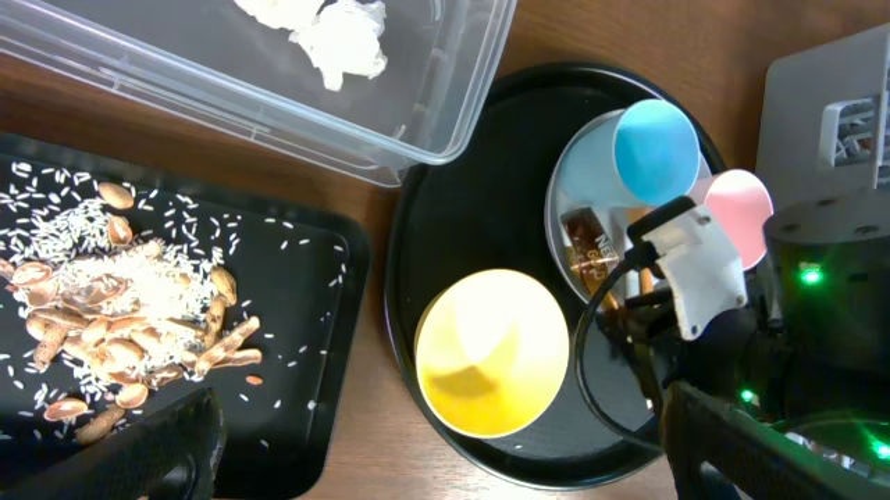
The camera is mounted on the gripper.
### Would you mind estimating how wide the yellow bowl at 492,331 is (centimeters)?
About 11.4 cm.

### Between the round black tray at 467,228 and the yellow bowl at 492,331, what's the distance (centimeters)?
About 8.6 cm.

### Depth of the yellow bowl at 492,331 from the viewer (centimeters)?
About 36.9 cm.

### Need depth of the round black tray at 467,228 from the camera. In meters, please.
About 0.365 m.

